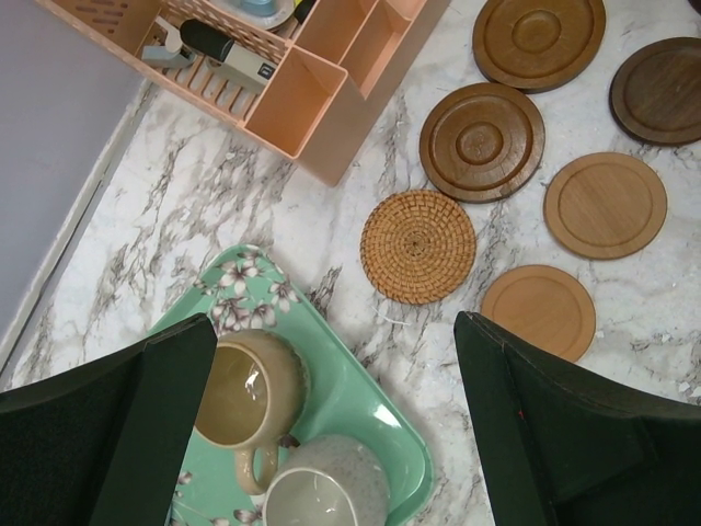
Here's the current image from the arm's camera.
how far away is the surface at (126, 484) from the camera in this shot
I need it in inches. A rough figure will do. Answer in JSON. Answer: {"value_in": 4}
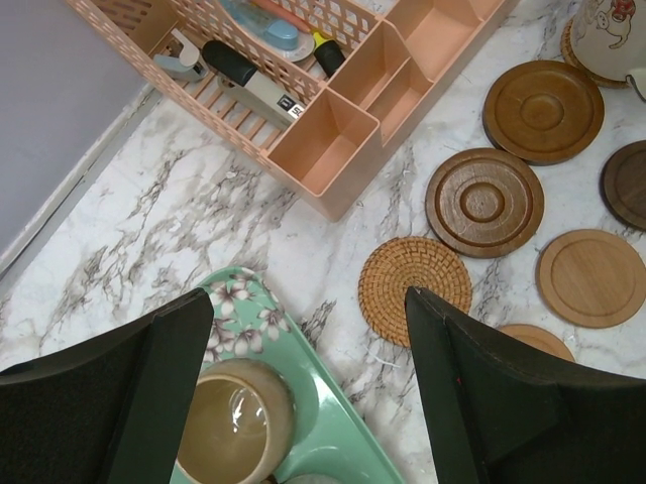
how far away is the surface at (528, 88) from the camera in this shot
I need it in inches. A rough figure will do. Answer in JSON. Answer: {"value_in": 16}
